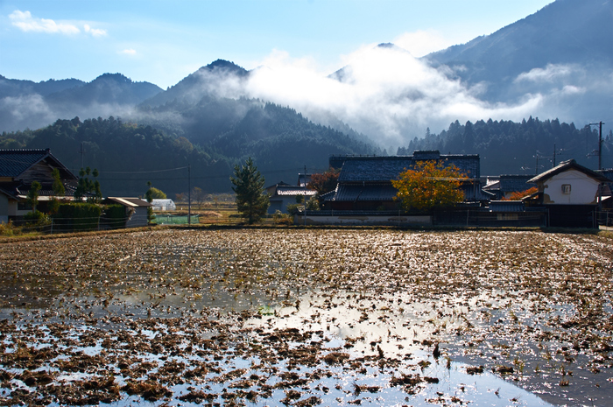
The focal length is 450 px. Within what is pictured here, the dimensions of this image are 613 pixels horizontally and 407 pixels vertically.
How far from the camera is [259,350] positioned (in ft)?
24.8

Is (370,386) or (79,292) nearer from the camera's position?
(370,386)

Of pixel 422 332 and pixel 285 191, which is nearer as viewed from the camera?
pixel 422 332

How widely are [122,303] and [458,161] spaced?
1996 inches

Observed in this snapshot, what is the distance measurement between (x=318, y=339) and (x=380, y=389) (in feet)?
6.73

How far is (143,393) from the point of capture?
6.09 meters

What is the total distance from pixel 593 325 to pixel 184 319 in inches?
320

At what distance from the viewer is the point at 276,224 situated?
43.8m

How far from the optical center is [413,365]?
23.1ft

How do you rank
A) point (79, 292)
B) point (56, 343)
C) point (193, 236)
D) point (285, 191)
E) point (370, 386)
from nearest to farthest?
point (370, 386), point (56, 343), point (79, 292), point (193, 236), point (285, 191)

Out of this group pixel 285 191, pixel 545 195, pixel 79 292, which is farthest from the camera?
pixel 285 191

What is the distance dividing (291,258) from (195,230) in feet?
69.0

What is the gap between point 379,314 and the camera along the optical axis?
9812 mm

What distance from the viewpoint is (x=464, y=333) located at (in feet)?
27.7

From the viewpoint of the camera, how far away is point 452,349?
7680mm

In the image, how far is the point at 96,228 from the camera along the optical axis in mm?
34062

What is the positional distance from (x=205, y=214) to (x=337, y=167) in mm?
21335

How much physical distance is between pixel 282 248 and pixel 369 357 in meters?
16.3

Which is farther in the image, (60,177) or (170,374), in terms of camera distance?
(60,177)

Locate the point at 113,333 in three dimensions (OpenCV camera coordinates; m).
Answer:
(-3.61, 2.42, 8.48)

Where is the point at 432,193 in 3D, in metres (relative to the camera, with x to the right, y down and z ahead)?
(11.88, -0.91, 42.94)

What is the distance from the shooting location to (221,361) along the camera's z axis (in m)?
7.10

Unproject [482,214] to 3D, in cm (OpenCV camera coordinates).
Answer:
(1635, 98, 4231)
